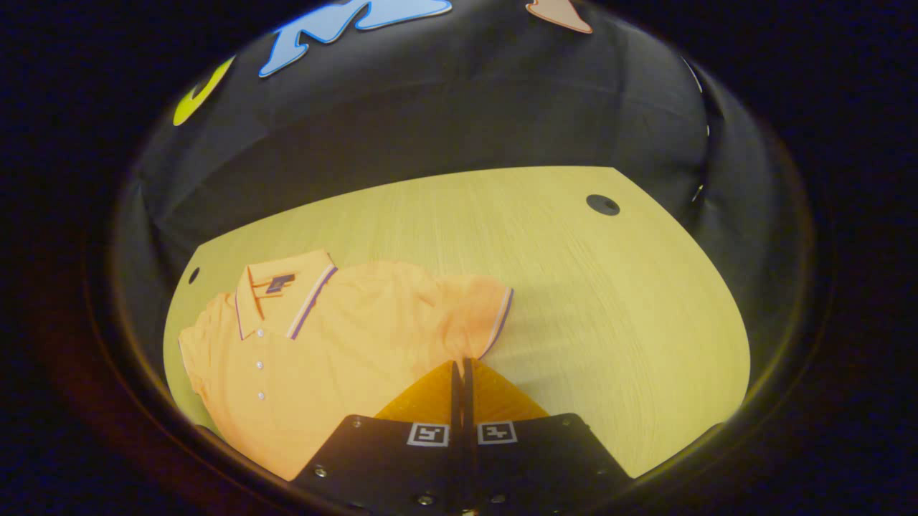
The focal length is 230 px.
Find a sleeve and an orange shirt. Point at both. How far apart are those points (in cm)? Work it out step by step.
Sleeve: pixel (476, 298), depth ≈ 19.1 cm
Orange shirt: pixel (310, 345), depth ≈ 17.1 cm
Gap across the image ≈ 16.4 cm
Depth gap = 19.1 - 17.1 = 2.0 cm
Total distance = √(gap across the image² + depth gap²) = √(16.4² + 2.0²) = 16.5 cm
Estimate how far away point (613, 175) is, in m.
0.352
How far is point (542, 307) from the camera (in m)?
0.182
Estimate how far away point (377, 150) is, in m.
0.316
